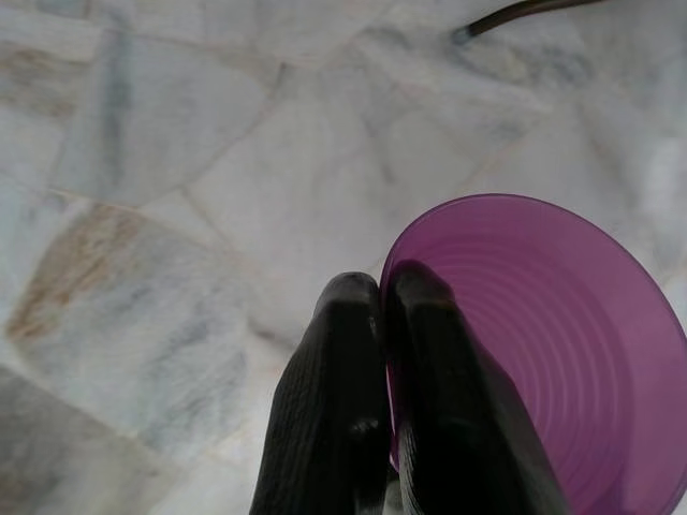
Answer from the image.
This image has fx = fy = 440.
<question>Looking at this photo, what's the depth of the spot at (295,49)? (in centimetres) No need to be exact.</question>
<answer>80 centimetres</answer>
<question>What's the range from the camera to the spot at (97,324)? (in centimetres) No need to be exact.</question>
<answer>74 centimetres</answer>
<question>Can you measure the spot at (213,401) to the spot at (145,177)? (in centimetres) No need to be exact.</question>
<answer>41 centimetres</answer>
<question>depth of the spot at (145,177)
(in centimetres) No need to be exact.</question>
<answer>79 centimetres</answer>
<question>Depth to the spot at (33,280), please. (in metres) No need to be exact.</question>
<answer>0.76 metres</answer>
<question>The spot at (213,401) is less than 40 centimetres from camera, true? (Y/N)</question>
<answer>N</answer>
